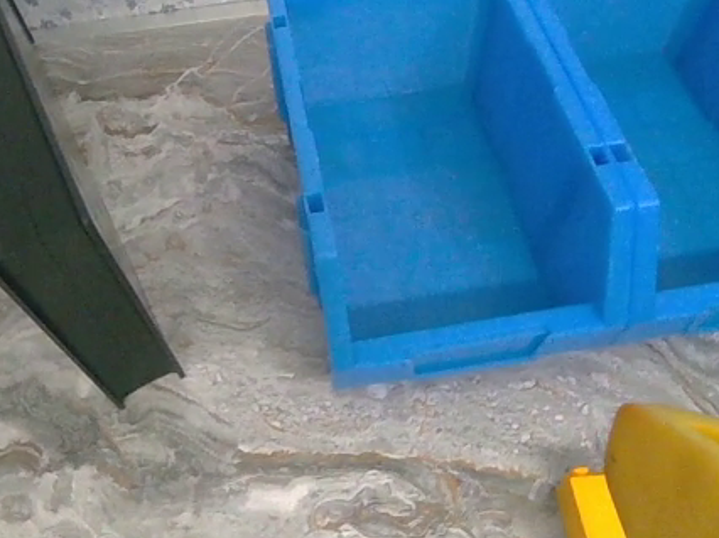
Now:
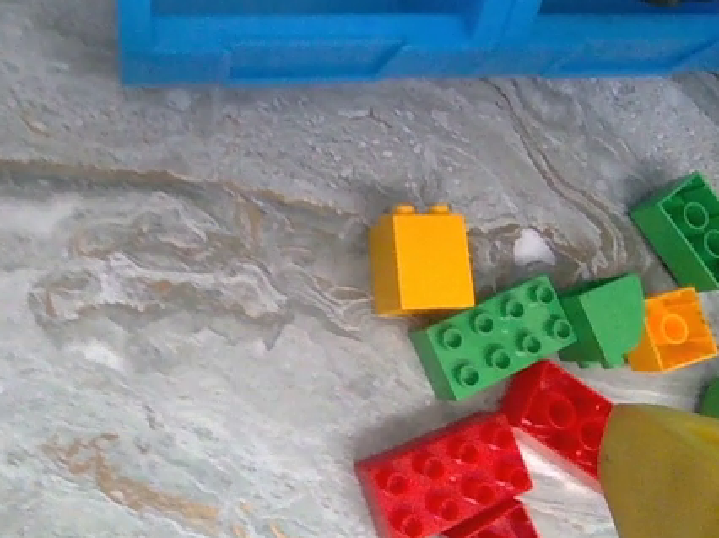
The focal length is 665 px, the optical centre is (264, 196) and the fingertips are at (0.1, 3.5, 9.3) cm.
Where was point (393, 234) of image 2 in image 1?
[573, 495]
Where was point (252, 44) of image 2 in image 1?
[427, 352]
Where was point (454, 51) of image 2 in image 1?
[592, 332]
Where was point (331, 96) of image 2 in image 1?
[500, 373]
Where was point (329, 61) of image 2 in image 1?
[491, 352]
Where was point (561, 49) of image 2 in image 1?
[689, 316]
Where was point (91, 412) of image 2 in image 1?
out of view
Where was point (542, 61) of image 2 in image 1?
[678, 325]
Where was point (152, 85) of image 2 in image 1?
[357, 385]
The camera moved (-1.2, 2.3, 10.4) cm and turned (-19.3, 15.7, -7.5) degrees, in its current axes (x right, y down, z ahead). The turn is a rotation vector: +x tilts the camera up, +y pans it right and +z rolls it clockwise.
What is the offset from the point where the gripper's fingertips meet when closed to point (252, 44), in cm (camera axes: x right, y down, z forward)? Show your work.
Same point in image 1: (427, 352)
Lens distortion: small
Without the rotation = (427, 352) rotated by (19.3, -15.7, 7.5) degrees = (233, 130)
Shift in y = 130 - 44 = 86 px
Pixels from centre = 130 - 196 = -66 px
Depth = (focal length * move down - pixels from centre * move ahead) / shift = (665 * 2.3 - (-66) * 10.4) / 86 = (1529.5 - (-686.4)) / 86 = 2215.9 / 86 = 25.8 cm
Right of the camera = (x - centre x) * depth / focal length = (252 - 264) * 25.8 / 665 = -0.5 cm
Down from the camera = (y - centre y) * depth / focal length = (44 - 196) * 25.8 / 665 = -5.9 cm
From the fingertips = (right, down, depth) - fingertips = (-0.5, -5.9, 25.8) - (0.1, 3.5, 9.3) = (-0.6, -9.4, 16.5) cm
Would closing now pinch that exact spot? no
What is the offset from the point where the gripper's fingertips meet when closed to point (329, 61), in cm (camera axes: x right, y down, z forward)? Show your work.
Same point in image 1: (491, 352)
Lens distortion: small
Without the rotation = (491, 352) rotated by (19.3, -15.7, 7.5) degrees = (290, 137)
Shift in y = 137 - 61 = 76 px
Pixels from centre = 137 - 196 = -59 px
Depth = (focal length * move down - pixels from centre * move ahead) / shift = (665 * 2.3 - (-59) * 10.4) / 76 = (1529.5 - (-613.6)) / 76 = 2143.1 / 76 = 28.2 cm
Right of the camera = (x - centre x) * depth / focal length = (329 - 264) * 28.2 / 665 = 2.8 cm
Down from the camera = (y - centre y) * depth / focal length = (61 - 196) * 28.2 / 665 = -5.7 cm
From the fingertips = (right, down, depth) - fingertips = (2.8, -5.7, 28.2) - (0.1, 3.5, 9.3) = (2.7, -9.2, 18.9) cm
Would closing now pinch that exact spot? no
